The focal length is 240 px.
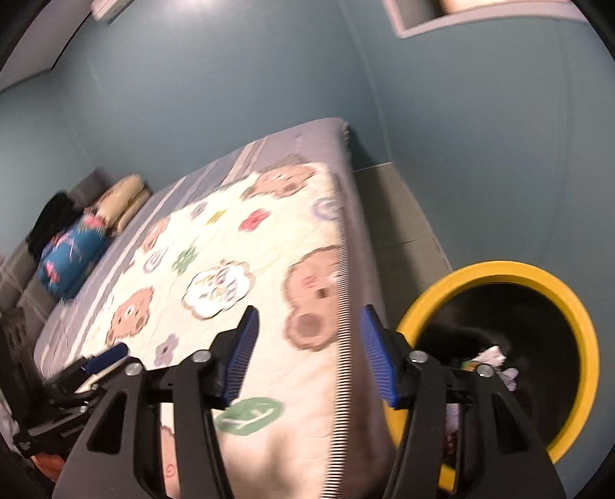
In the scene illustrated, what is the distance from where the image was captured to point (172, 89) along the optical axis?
4.241ft

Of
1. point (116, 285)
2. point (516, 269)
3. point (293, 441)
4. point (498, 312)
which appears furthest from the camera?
point (116, 285)

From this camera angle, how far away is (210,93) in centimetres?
135.1

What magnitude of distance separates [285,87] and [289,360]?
5.331 ft

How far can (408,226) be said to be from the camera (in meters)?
1.118

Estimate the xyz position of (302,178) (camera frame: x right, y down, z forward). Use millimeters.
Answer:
(-15, -195, 643)

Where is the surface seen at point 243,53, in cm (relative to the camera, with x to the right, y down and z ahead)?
(-42.9, -130.6, 115.7)

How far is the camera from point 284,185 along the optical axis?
25.29 inches

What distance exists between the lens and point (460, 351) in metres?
0.323

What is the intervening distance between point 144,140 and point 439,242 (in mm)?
2267

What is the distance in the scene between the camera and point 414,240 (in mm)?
1040

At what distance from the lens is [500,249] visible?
1.395ft

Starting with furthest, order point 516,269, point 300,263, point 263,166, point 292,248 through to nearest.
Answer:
point 263,166
point 292,248
point 300,263
point 516,269

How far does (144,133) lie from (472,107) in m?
2.205

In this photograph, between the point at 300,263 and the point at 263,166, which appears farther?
the point at 263,166

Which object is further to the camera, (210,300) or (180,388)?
(210,300)

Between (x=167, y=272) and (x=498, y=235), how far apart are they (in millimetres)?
853

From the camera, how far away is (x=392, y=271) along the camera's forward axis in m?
0.973

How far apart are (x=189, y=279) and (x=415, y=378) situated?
550 millimetres

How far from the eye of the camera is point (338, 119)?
4.586 ft

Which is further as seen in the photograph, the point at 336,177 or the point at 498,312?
the point at 336,177

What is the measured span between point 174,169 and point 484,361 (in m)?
2.255

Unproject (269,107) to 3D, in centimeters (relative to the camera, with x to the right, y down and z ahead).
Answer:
(-26.7, -98.1, 143.8)
